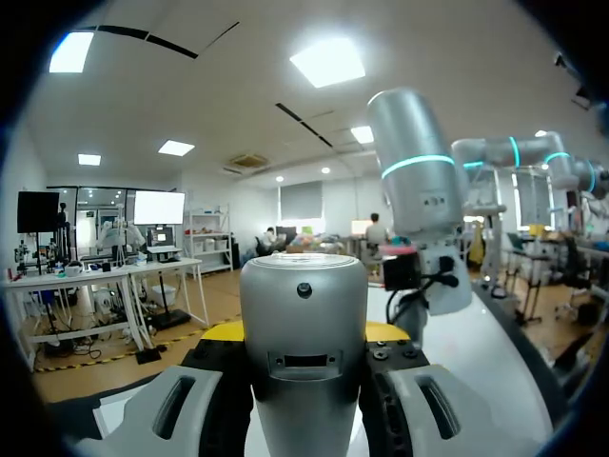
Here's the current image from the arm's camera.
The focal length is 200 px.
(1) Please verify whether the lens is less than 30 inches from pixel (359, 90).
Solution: No
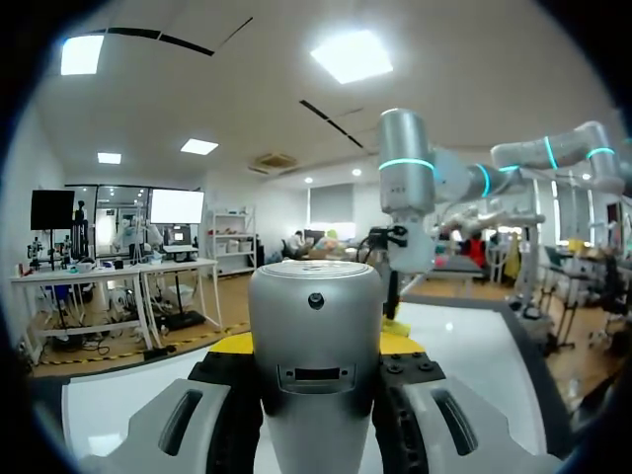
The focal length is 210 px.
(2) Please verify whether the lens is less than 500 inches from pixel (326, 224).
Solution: Yes
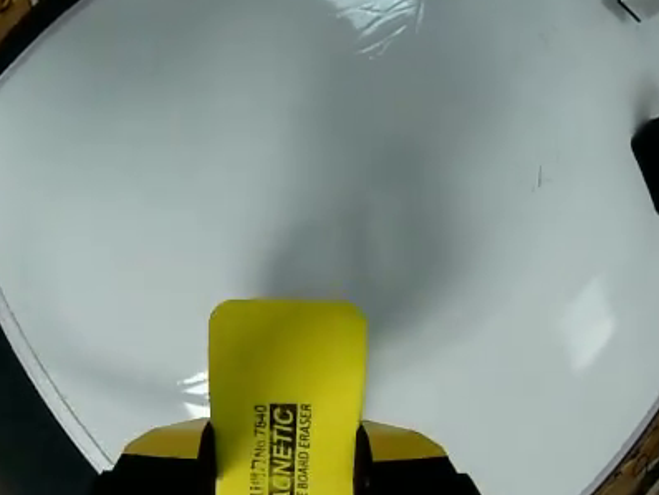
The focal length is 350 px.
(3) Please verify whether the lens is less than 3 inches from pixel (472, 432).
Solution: No
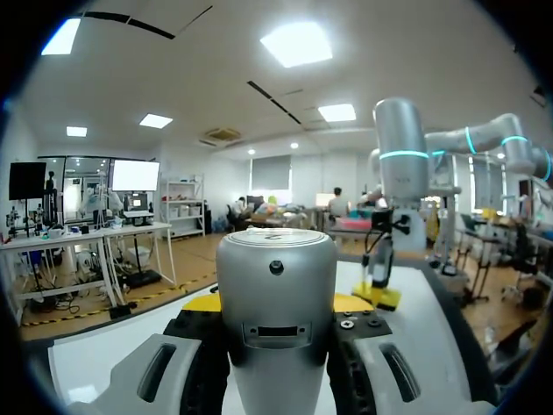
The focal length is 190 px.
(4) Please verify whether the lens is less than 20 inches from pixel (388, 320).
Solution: Yes
